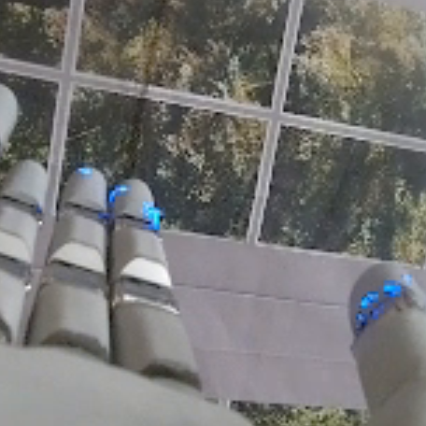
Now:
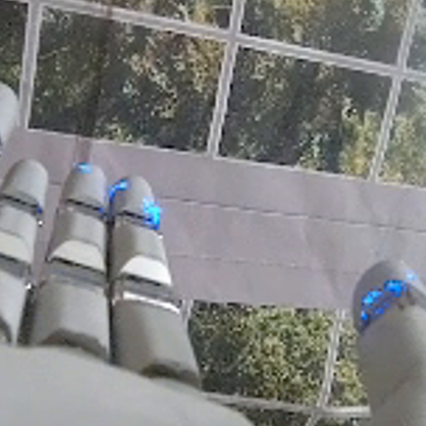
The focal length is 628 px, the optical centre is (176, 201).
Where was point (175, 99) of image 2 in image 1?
[213, 182]
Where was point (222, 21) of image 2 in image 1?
[264, 98]
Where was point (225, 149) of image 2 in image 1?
[267, 235]
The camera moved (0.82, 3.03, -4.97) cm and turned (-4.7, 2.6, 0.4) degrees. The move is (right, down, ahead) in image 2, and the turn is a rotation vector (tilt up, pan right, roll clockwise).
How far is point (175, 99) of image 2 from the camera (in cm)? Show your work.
Match in image 1: (213, 182)
Lens distortion: small, but non-square pixels can throw off triangulation
Depth ≈ 63.5 cm
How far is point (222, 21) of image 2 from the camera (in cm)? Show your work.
Match in image 1: (264, 98)
Lens distortion: small, but non-square pixels can throw off triangulation
Depth ≈ 62.7 cm
